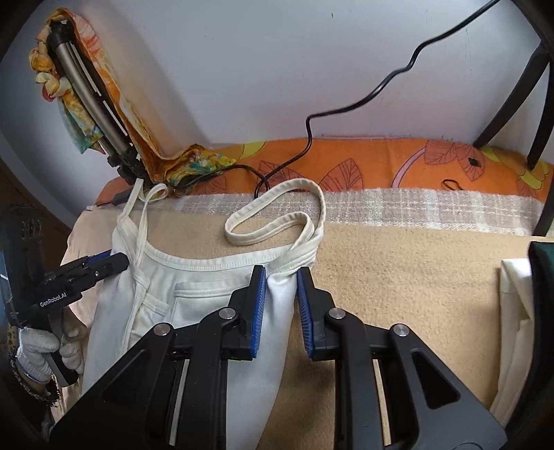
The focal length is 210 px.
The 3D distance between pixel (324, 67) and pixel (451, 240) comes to 6.5 inches.
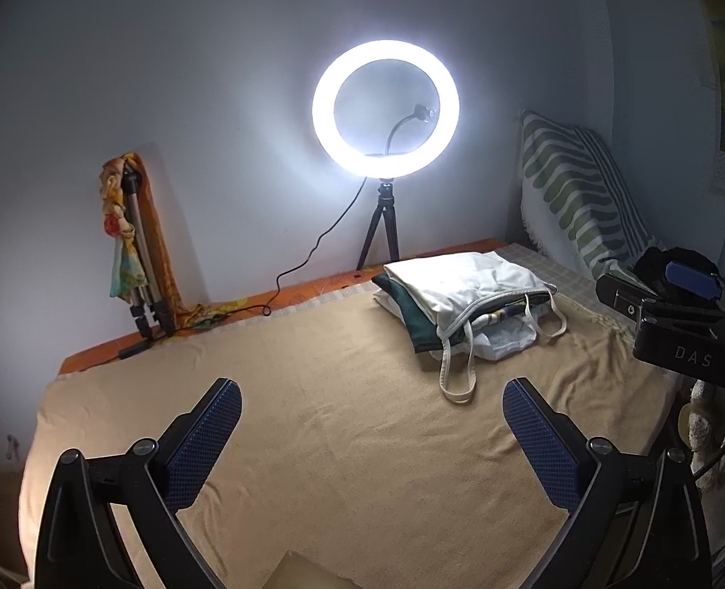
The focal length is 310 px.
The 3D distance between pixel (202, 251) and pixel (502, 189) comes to 31.7 inches.
